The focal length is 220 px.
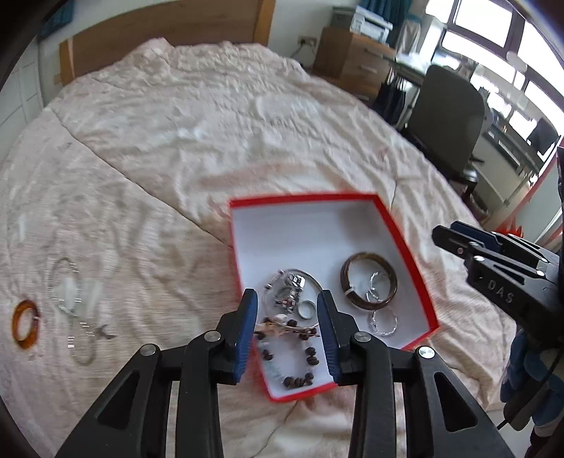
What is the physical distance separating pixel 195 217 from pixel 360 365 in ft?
0.783

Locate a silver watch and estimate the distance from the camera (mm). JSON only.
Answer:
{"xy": [289, 291], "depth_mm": 212}

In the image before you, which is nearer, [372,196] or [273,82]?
[372,196]

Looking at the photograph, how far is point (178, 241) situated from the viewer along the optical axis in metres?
0.223

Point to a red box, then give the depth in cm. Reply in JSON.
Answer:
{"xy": [365, 237], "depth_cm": 28.4}

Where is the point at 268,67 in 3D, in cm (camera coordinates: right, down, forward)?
(-8.5, -79.7, 76.9)

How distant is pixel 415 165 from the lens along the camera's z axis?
16.98 inches

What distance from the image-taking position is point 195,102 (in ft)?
1.469

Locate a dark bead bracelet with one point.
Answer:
[299,366]

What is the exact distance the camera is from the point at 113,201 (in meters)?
0.235

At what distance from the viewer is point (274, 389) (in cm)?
16.5

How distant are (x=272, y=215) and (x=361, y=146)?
11.44 inches

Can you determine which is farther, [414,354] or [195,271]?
[195,271]

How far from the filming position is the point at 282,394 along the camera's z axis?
16.3 centimetres

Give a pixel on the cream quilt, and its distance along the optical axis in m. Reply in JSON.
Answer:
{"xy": [212, 116], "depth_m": 0.408}

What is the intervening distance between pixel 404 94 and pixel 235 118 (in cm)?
153.1

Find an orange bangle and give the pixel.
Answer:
(25,324)

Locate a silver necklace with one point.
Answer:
(67, 295)

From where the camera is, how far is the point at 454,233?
138 millimetres

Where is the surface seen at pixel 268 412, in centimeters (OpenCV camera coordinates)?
(-1.6, 15.4, 14.8)

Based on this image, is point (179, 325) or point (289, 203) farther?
point (289, 203)

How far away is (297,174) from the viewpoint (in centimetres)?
32.4

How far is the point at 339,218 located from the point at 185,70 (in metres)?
0.898
